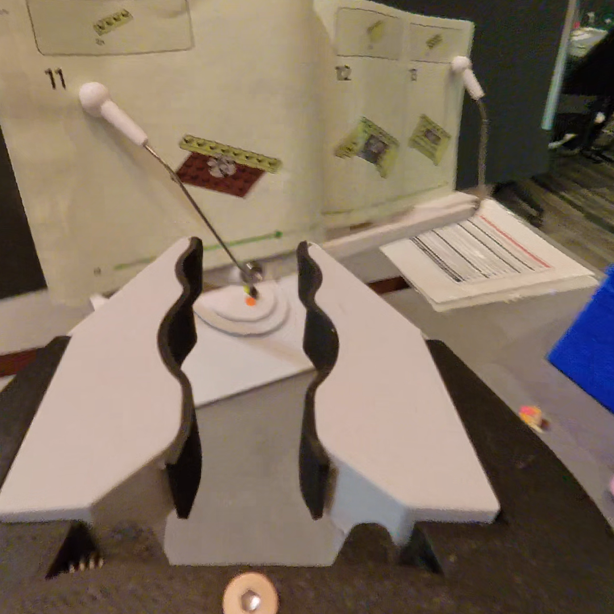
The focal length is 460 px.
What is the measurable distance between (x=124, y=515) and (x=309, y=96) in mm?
178

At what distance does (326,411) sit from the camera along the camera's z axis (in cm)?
8.0

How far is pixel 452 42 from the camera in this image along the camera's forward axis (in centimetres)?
27.4

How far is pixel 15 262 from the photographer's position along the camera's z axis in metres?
0.14

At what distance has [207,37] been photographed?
0.16 metres

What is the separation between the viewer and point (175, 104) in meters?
0.16

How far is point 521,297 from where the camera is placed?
0.54 meters

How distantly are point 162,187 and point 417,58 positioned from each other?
0.17 metres

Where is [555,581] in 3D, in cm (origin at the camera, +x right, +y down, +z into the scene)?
(3.0, 3.3, 6.1)

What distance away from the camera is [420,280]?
502 millimetres

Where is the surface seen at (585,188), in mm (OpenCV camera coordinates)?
(1740, -770, 3109)

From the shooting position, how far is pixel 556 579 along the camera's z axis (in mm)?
61

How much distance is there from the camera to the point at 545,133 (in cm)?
39.2

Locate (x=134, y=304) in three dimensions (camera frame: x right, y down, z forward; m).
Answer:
(-0.040, -0.001, 0.100)
